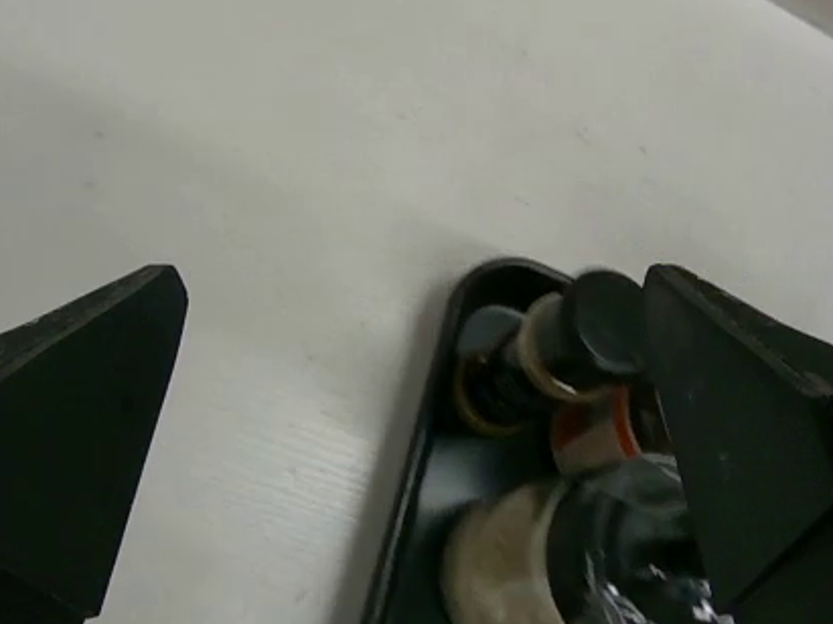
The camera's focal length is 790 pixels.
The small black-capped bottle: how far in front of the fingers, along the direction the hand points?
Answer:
around 4.8 cm
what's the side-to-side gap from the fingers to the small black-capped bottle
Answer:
right 5.3 cm
